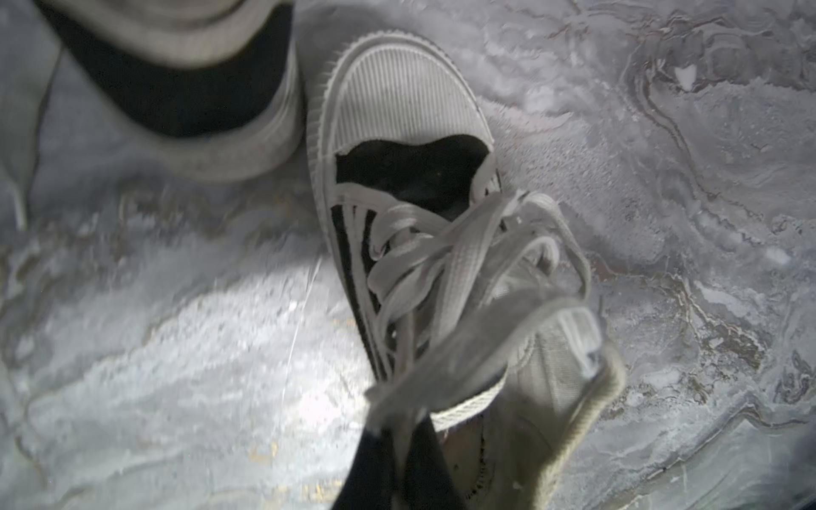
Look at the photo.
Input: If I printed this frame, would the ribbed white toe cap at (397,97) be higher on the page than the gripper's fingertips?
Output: Yes.
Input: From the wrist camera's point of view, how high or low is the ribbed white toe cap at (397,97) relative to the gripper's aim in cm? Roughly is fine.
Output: Up: 8 centimeters.
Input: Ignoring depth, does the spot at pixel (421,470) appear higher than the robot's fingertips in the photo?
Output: No.
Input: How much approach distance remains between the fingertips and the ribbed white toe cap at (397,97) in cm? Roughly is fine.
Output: Roughly 10 centimeters.
